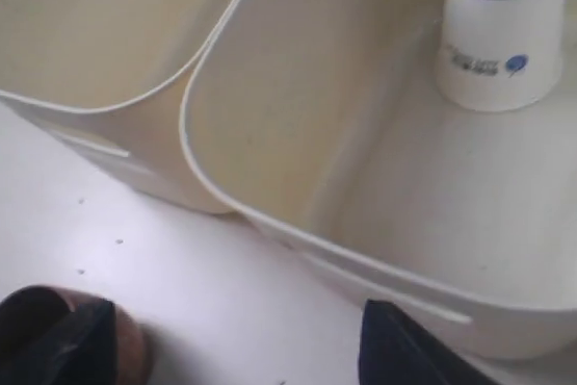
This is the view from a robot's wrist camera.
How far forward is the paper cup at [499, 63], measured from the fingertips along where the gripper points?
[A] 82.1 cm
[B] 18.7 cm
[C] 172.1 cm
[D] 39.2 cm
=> [B]
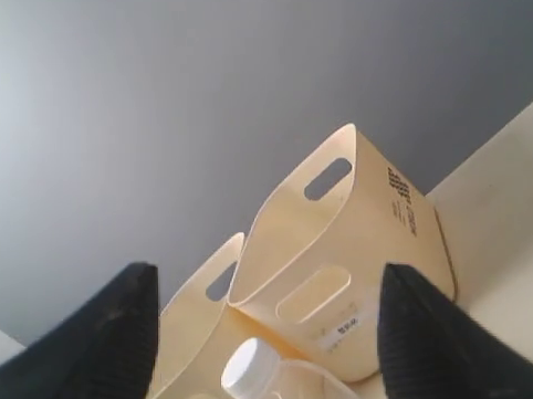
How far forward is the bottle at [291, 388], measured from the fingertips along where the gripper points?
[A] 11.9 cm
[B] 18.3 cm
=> [B]
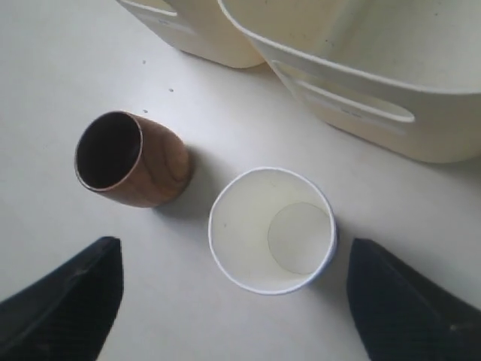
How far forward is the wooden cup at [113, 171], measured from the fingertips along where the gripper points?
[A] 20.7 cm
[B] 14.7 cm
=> [A]
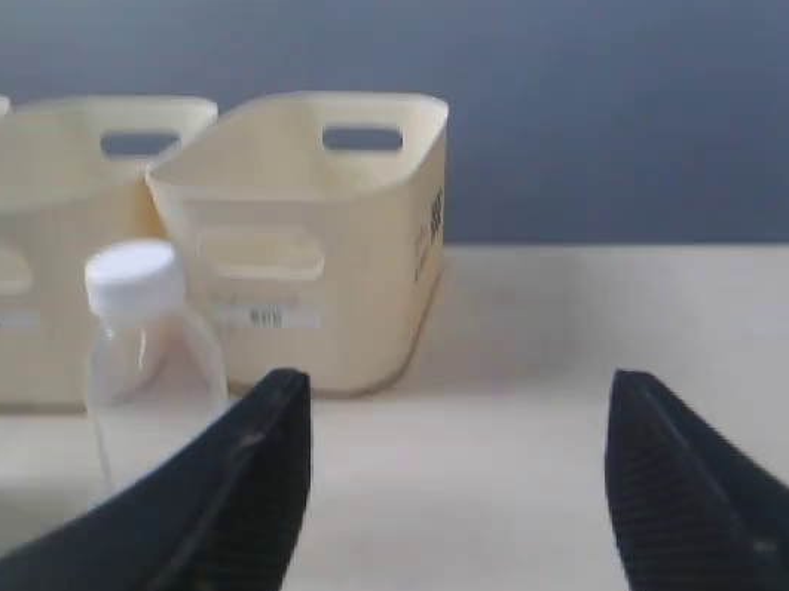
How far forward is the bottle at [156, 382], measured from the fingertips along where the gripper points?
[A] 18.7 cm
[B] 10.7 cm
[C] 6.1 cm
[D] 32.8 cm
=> [A]
